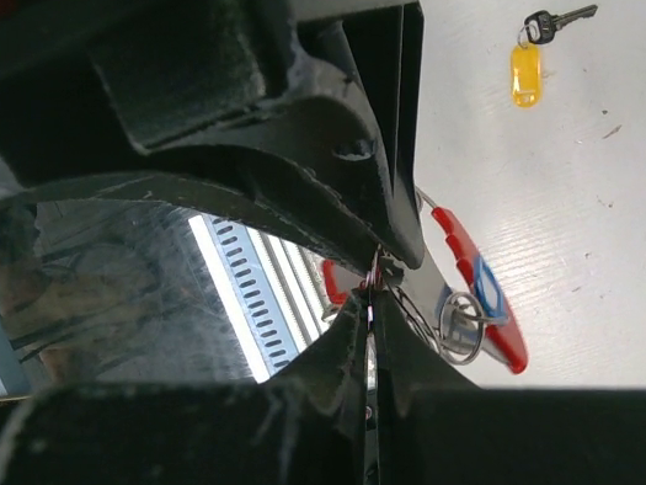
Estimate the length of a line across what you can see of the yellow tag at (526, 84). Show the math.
Real size ~ 4.4 cm
Edges: (526, 47), (526, 106)
Apparent size = 106 - 47 = 59 px
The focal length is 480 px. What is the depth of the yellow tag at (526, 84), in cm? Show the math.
Distance = focal length * real size / apparent size = 480 * 4.4 / 59 = 35.8 cm
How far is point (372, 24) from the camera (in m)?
0.11
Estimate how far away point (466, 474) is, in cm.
3.0
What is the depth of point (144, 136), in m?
0.06
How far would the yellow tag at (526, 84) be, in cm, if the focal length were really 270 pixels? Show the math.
Distance = focal length * real size / apparent size = 270 * 4.4 / 59 = 20.1 cm
